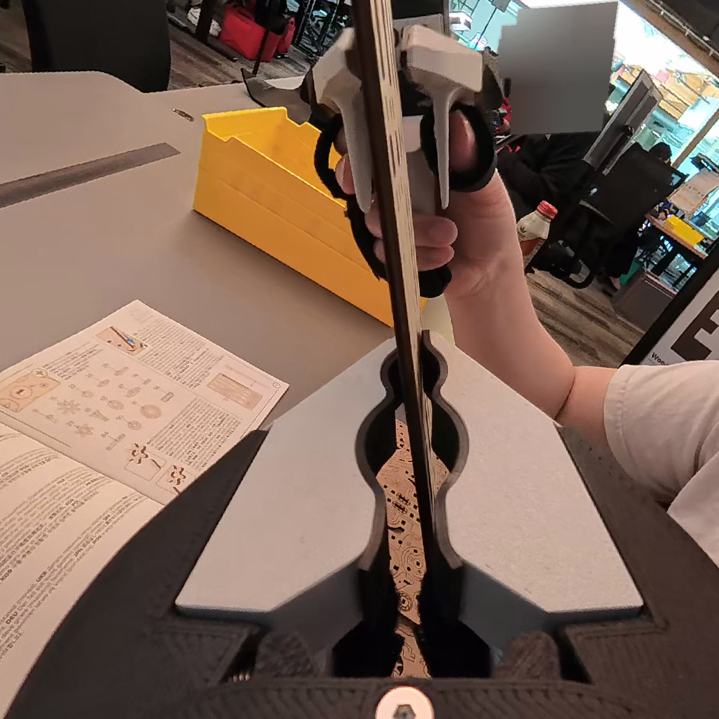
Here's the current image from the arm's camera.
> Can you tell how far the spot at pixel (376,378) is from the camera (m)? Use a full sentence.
Looking through the camera, the spot at pixel (376,378) is about 0.112 meters away.
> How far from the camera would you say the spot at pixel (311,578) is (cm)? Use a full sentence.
The camera sees the spot at pixel (311,578) at a depth of 6.8 centimeters.
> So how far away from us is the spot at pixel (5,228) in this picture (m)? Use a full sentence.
Measured from the camera, the spot at pixel (5,228) is 0.431 meters away.
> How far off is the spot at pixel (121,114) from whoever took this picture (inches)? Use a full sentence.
The spot at pixel (121,114) is at a depth of 27.4 inches.
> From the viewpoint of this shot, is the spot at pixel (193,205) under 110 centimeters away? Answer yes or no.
Yes.
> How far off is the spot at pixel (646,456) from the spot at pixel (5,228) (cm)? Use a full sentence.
The distance of the spot at pixel (5,228) from the spot at pixel (646,456) is about 54.9 centimeters.
